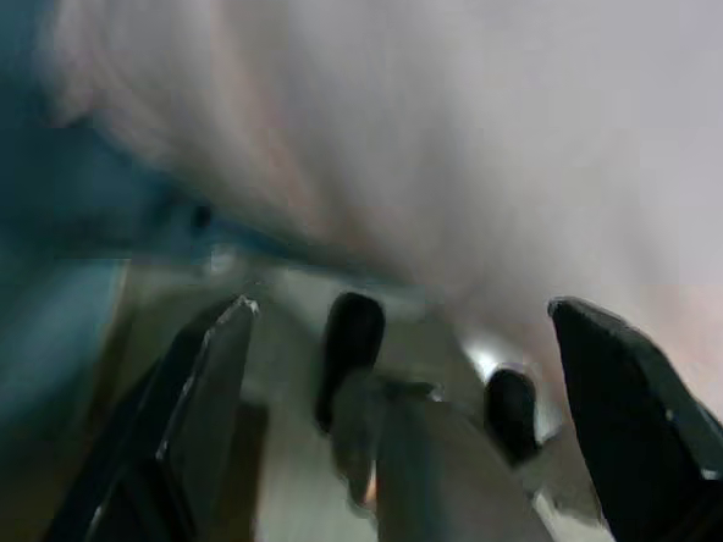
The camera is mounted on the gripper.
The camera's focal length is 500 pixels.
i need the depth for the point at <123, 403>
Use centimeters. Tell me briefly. The z-distance from the camera to the point at <123, 403> is 7.5 cm.
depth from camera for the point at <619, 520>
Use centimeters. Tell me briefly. Along the camera's viewing axis, the point at <619, 520> is 8.1 cm out.
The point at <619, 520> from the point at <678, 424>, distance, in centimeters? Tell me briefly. As the crow flies, the point at <619, 520> to the point at <678, 424> is 2.2 cm.
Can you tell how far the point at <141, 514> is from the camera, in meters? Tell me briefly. In this image, the depth of the point at <141, 514> is roughly 0.069 m.
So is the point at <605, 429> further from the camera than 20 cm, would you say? No.
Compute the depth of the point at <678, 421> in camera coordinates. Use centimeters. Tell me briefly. From the lens, the point at <678, 421> is about 7.1 cm away.
